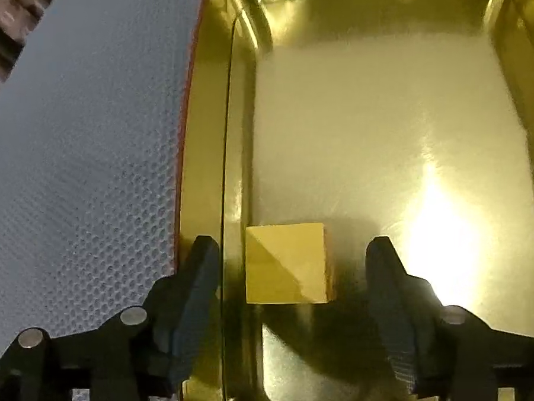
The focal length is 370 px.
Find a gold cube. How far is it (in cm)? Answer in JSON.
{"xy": [286, 264], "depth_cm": 12.1}
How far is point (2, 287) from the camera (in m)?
0.170
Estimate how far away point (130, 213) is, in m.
0.172
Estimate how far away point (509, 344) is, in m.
0.065
